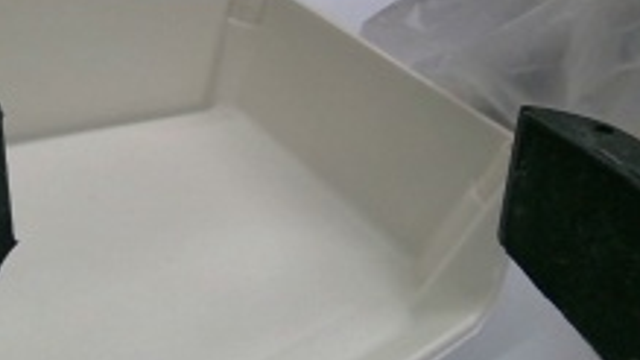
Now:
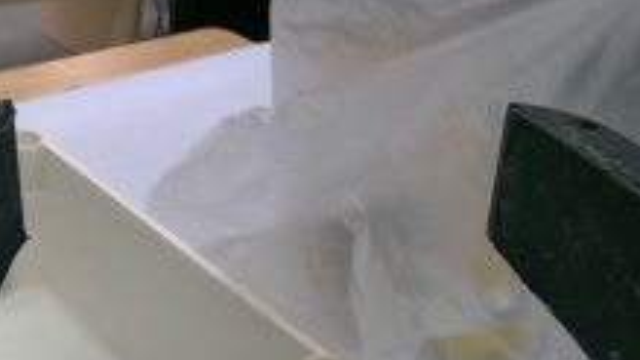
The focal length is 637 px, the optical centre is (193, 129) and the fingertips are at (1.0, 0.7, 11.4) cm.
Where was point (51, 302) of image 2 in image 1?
[240, 118]
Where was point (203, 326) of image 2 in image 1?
[403, 127]
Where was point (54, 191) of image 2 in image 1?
[269, 24]
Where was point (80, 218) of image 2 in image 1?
[291, 45]
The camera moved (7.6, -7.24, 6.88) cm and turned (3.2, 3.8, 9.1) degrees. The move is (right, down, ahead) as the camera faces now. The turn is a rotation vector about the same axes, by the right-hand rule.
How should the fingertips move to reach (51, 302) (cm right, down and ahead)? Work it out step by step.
Same point in image 1: (240, 118)
Lens distortion: small
Corrected for the turn = (240, 118) rotated by (-3.2, -3.8, -9.1) degrees = (198, 149)
Disparity in y = 149 - 302 = -153 px
Pixels from centre = 149 - 129 = 20 px
Depth = (focal length × move down - pixels from centre × move ahead) / disparity = (637 × (-7.24) - 20 × 6.88) / (-153) = (-4611.88 - 137.6) / (-153) = -4749.48 / (-153) = 31.0 cm
Right of the camera = (x - centre x) × depth / focal length = (51 - 193) × 31.0 / 637 = -6.9 cm
Down from the camera = (y - centre y) × depth / focal length = (302 - 129) × 31.0 / 637 = 8.4 cm
Offset = (right, down, depth) - fingertips = (-6.9, 8.4, 31.0) - (1.0, 0.7, 11.4) = (-7.9, 7.7, 19.6) cm
Between the fingers? no
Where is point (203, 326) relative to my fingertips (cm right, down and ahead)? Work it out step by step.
Same point in image 1: (403, 127)
Lens distortion: small
Corrected for the turn = (403, 127) rotated by (-3.2, -3.8, -9.1) degrees = (357, 133)
Disparity in y = 133 - 326 = -193 px
Pixels from centre = 133 - 129 = 4 px
Depth = (focal length × move down - pixels from centre × move ahead) / disparity = (637 × (-7.24) - 4 × 6.88) / (-193) = (-4611.88 - 27.52) / (-193) = -4639.4 / (-193) = 24.0 cm
Right of the camera = (x - centre x) × depth / focal length = (203 - 193) × 24.0 / 637 = 0.4 cm
Down from the camera = (y - centre y) × depth / focal length = (326 - 129) × 24.0 / 637 = 7.4 cm
Offset = (right, down, depth) - fingertips = (0.4, 7.4, 24.0) - (1.0, 0.7, 11.4) = (-0.6, 6.7, 12.6) cm
Between the fingers? no
